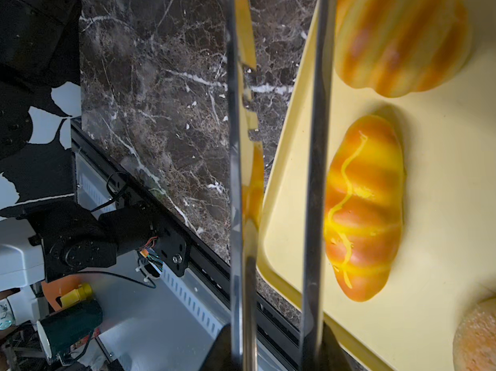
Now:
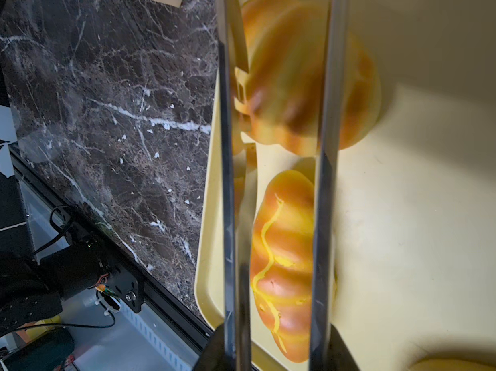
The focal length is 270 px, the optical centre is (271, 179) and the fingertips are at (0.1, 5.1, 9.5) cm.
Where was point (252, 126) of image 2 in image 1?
[348, 68]
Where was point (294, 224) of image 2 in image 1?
[376, 159]
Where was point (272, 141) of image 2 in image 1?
[363, 84]
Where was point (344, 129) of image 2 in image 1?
[435, 68]
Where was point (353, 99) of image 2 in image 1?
[449, 38]
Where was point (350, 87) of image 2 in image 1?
[447, 27]
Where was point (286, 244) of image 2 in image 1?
[366, 177]
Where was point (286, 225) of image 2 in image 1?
[368, 159]
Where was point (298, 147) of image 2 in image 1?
[390, 85]
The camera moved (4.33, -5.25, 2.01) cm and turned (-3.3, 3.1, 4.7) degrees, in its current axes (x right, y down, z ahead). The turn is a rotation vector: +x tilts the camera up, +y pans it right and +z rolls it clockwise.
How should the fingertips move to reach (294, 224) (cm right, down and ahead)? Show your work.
In image 1: (376, 159)
Lens distortion: small
Corrected for the turn = (376, 159) rotated by (3.3, -3.1, -4.7) degrees = (358, 136)
Disparity in y = 136 - 224 = -88 px
Pixels from centre = 136 - 179 = -43 px
Depth = (focal length × move down - pixels from centre × move ahead) / disparity = (270 × (-5.25) - (-43) × 2.01) / (-88) = (-1417.5 - (-86.43)) / (-88) = -1331.07 / (-88) = 15.1 cm
Right of the camera = (x - centre x) × depth / focal length = (294 - 271) × 15.1 / 270 = 1.3 cm
Down from the camera = (y - centre y) × depth / focal length = (224 - 179) × 15.1 / 270 = 2.5 cm
Offset = (right, down, depth) - fingertips = (1.3, 2.5, 15.1) - (0.1, 5.1, 9.5) = (1.2, -2.6, 5.6) cm
Between the fingers? no
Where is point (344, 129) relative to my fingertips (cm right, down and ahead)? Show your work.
In image 1: (435, 68)
Lens distortion: small
Corrected for the turn = (435, 68) rotated by (3.3, -3.1, -4.7) degrees = (410, 40)
Disparity in y = 40 - 129 = -89 px
Pixels from centre = 40 - 179 = -139 px
Depth = (focal length × move down - pixels from centre × move ahead) / disparity = (270 × (-5.25) - (-139) × 2.01) / (-89) = (-1417.5 - (-279.39)) / (-89) = -1138.11 / (-89) = 12.8 cm
Right of the camera ≈ 3.5 cm
Down from the camera ≈ -2.2 cm
Offset = (right, down, depth) - fingertips = (3.5, -2.2, 12.8) - (0.1, 5.1, 9.5) = (3.4, -7.3, 3.3) cm
Between the fingers? no
